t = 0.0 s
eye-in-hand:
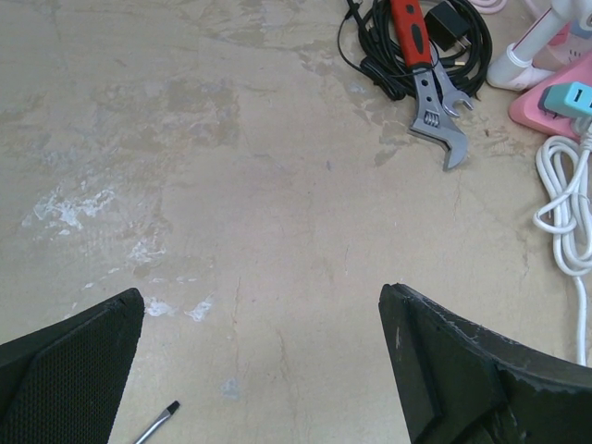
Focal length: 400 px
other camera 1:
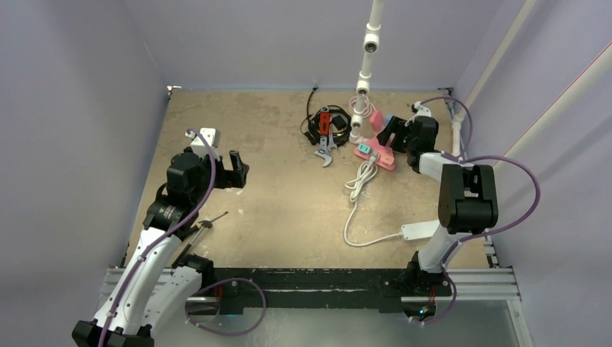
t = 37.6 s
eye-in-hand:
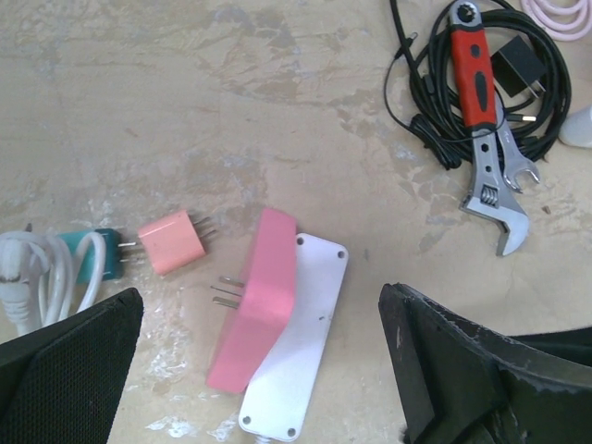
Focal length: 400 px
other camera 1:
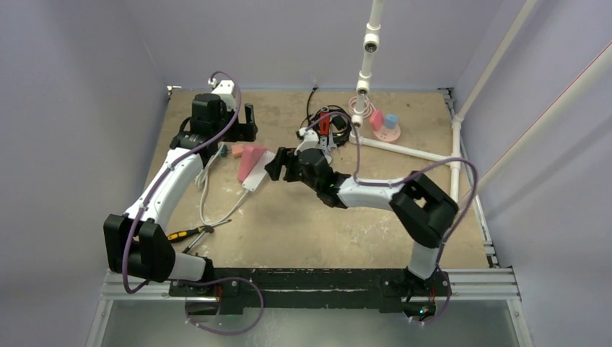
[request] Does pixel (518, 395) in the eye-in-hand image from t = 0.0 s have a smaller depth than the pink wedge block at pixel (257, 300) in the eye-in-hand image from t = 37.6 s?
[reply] Yes
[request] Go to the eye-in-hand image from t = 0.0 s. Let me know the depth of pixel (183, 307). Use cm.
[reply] 34.1 cm
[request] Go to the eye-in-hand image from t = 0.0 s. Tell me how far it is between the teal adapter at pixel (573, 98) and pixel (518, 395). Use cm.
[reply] 45.4 cm
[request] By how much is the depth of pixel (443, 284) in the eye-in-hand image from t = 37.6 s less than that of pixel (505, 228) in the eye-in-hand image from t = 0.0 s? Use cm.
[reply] 6.1 cm
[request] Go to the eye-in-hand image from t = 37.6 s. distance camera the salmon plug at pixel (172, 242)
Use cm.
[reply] 31.3 cm
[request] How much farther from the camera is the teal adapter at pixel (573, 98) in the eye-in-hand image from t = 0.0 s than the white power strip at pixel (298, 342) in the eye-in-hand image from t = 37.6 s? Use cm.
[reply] 10.1 cm
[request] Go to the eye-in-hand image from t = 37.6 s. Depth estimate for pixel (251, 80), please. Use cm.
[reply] 37.7 cm
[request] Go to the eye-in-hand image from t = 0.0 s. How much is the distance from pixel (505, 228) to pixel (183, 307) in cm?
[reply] 34.7 cm
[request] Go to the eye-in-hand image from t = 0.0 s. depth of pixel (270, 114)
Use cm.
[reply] 42.1 cm
